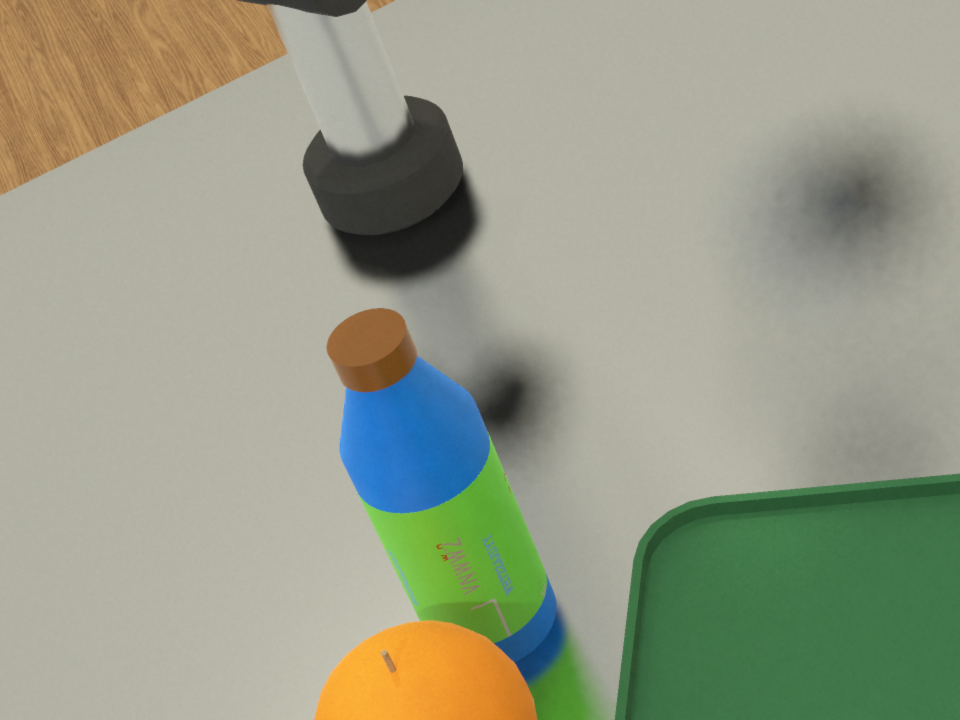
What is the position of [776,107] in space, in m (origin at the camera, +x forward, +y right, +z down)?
(1.028, 0.148, -0.126)

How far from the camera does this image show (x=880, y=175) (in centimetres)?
96.6

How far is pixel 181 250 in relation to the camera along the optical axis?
1089 mm

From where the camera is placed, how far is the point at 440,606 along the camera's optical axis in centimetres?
79.3

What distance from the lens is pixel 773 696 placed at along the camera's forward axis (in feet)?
2.504

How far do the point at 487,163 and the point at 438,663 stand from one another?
398 mm

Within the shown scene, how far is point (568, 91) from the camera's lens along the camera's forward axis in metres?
1.091

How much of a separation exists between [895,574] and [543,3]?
485mm

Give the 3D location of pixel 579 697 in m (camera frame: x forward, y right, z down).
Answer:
(0.793, 0.038, 0.130)

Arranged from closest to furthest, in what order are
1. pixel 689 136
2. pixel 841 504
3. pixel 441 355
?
1. pixel 841 504
2. pixel 441 355
3. pixel 689 136

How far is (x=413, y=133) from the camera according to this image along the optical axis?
41.01 inches

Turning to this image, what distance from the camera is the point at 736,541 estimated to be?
823 millimetres

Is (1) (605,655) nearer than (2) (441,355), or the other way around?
(1) (605,655)

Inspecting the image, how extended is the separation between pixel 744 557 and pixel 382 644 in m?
0.161

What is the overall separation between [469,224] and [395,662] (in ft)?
1.147

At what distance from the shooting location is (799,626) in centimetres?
78.3

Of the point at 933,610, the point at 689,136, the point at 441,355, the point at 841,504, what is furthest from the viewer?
the point at 689,136

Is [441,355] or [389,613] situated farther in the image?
[441,355]

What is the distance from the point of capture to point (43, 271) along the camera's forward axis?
1.113m

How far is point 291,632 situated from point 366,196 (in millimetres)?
256

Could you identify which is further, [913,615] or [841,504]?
[841,504]

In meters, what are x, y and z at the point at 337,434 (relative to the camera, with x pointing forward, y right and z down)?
(0.946, -0.066, 0.034)

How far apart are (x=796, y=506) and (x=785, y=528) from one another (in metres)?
0.011
